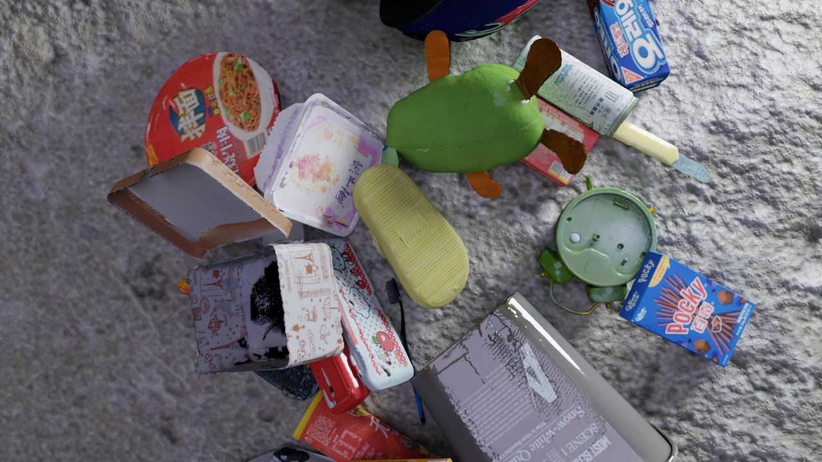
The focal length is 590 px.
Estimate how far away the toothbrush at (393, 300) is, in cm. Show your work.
Edge pixels: (388, 281), (425, 422)
Actual size parallel to the image plane: about 18.5 cm
Size in pixels = sqrt((425 - 388)^2 + (422 - 281)^2) = 146 px
Depth = focal length * actual size / size in pixels = 590 * 18.5 / 146 = 74.8 cm
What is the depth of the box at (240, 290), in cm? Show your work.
Edge pixels: (183, 152), (298, 365)
Actual size parallel to the image plane: about 26.5 cm
Size in pixels = sqrt((298 - 183)^2 + (365 - 152)^2) = 242 px
Depth = focal length * actual size / size in pixels = 590 * 26.5 / 242 = 64.6 cm
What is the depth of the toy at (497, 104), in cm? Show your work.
Edge pixels: (386, 151), (586, 151)
Actual size parallel to the image plane: about 23.1 cm
Size in pixels = 586 - 386 = 200 px
Depth = focal length * actual size / size in pixels = 590 * 23.1 / 200 = 68.1 cm
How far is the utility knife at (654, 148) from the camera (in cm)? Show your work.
Edge pixels: (616, 128), (707, 175)
Actual size parallel to the image plane: about 12.6 cm
Size in pixels = sqrt((707 - 616)^2 + (175 - 128)^2) = 102 px
Depth = focal length * actual size / size in pixels = 590 * 12.6 / 102 = 72.9 cm
